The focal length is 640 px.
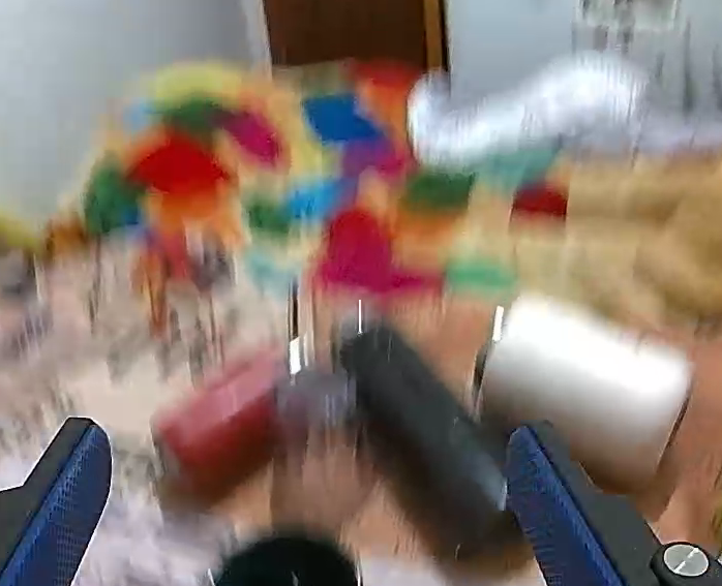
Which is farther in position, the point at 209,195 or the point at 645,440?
the point at 209,195

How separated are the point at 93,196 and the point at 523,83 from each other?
1.674 m

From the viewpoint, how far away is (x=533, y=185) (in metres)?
0.877

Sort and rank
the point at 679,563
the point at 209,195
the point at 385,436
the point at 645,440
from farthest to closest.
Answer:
the point at 209,195
the point at 385,436
the point at 645,440
the point at 679,563

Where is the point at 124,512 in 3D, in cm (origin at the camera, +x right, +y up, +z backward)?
(-17.0, -16.2, -42.7)

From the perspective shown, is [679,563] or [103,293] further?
[103,293]

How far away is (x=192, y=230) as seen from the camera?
77.0 cm

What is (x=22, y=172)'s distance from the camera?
5.365ft

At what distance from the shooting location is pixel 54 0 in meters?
1.650

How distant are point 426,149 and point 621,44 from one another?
100.4 centimetres

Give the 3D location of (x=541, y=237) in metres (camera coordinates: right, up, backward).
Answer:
(0.233, 0.070, -0.801)

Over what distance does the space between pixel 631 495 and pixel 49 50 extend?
6.256ft

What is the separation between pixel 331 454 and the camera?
39.4cm

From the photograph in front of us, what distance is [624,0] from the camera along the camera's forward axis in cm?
170.2

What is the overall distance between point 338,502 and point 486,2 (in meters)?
2.041

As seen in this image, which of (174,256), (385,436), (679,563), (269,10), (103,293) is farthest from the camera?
(269,10)

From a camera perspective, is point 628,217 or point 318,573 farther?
point 628,217

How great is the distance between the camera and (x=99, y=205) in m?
0.945

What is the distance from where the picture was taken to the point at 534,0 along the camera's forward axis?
6.515 feet

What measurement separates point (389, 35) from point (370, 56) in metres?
0.141

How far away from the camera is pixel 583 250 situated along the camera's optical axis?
2.451 ft

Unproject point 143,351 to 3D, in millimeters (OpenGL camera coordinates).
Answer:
(-205, -57, -581)

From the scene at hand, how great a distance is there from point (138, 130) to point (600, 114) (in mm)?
755
